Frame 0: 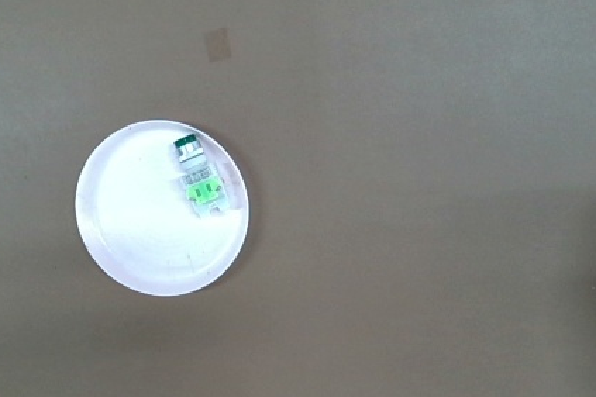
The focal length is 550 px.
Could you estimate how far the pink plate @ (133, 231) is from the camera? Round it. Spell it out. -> fifty-nine centimetres
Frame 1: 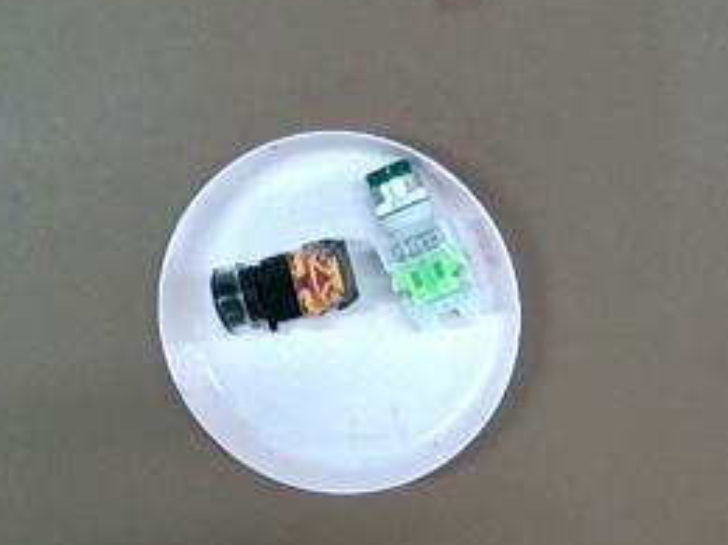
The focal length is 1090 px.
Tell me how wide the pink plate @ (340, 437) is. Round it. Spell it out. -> nineteen centimetres
